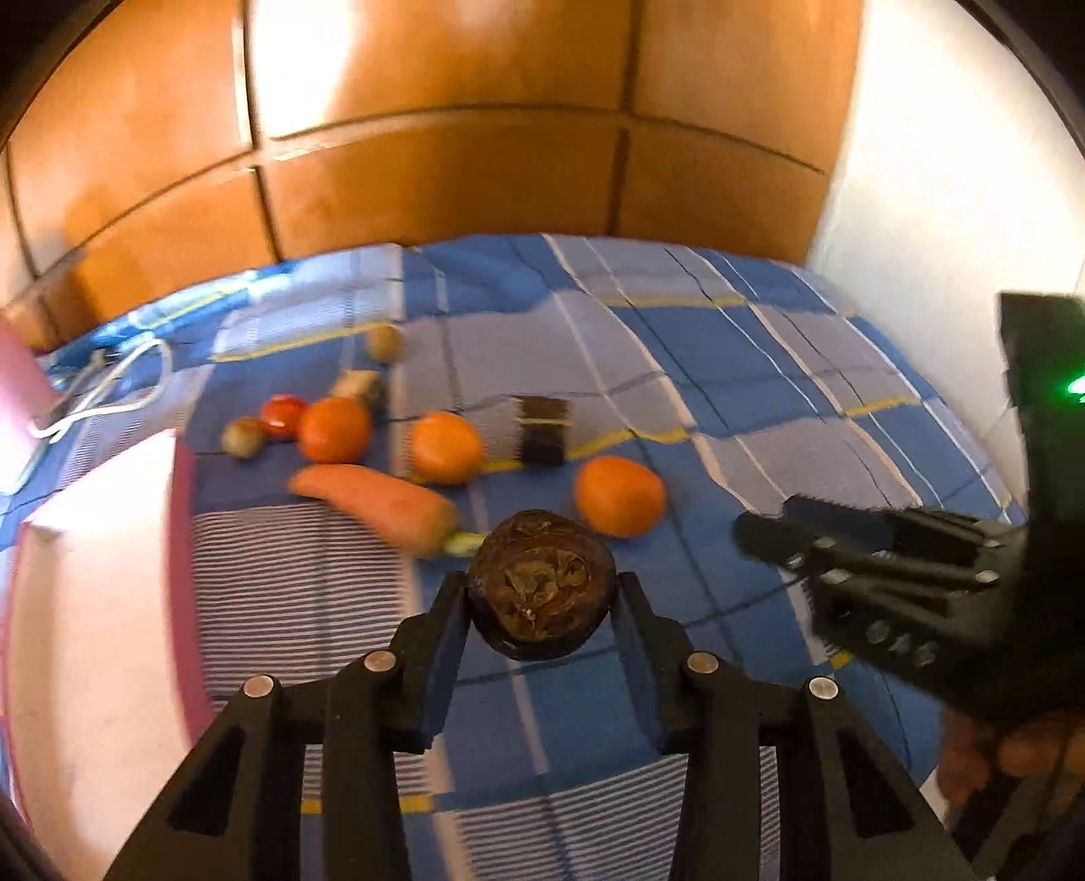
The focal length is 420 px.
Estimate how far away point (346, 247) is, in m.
0.37
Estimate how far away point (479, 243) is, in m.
0.37
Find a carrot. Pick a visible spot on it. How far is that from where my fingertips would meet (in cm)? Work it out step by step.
Where the fingertips would meet: at (538, 580), depth ≈ 13.1 cm
Carrot: at (378, 502), depth ≈ 17.5 cm
Ahead = object depth - fingertip depth = 17.5 - 13.1 = 4.4 cm
Right of the fingertips ≈ -7.1 cm
Down from the fingertips ≈ -2.1 cm
Distance = √(ahead² + right² + down²) = √(4.4² + (-7.1)² + (-2.1)²) = 8.6 cm
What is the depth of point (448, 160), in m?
0.33
